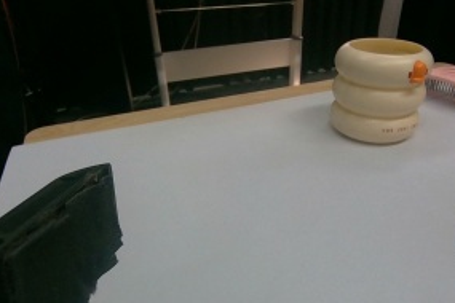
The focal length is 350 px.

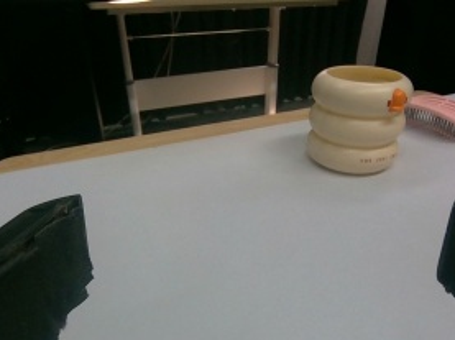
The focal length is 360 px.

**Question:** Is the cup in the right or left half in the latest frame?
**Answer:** right

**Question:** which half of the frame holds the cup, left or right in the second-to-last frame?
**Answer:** right

